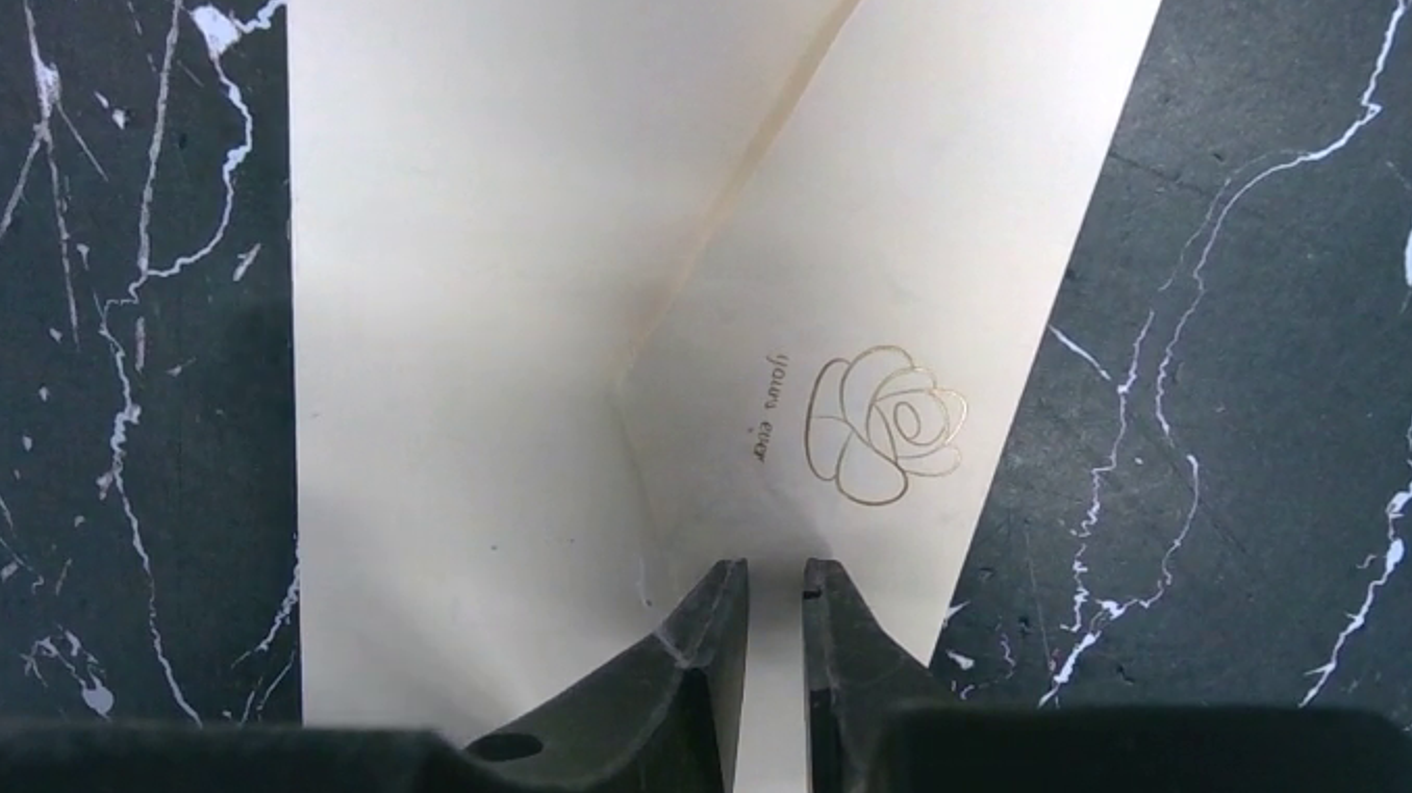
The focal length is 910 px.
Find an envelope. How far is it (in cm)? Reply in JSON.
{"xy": [709, 182], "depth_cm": 12.7}
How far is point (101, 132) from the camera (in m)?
0.127
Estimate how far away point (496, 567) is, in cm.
15.4
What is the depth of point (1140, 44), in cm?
11.8
